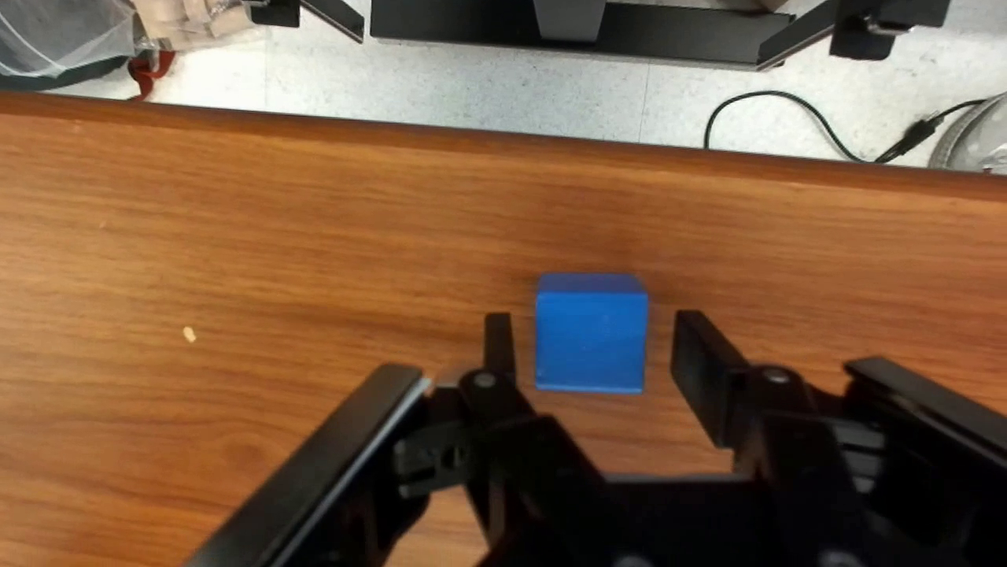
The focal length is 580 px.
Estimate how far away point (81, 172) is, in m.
0.208
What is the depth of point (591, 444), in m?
0.207
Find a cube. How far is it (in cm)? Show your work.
Position in the image: (592, 342)
Edge pixels: (536, 330), (647, 335)
Size in pixels = sqrt((647 - 536)**2 + (335 - 330)**2) = 111 px
Real size ~ 3.1 cm
Distance = focal length * real size / size in pixels = 580 * 3.1 / 111 = 16.2 cm
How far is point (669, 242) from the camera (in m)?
0.188
